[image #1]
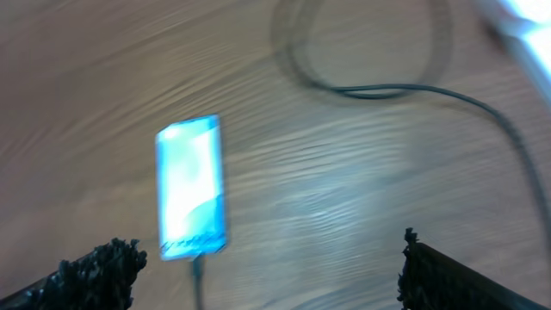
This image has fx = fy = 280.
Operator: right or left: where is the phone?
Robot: left
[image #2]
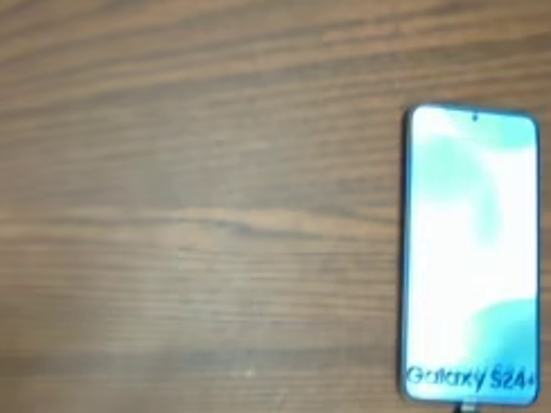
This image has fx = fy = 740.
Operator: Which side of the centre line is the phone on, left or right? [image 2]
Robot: right
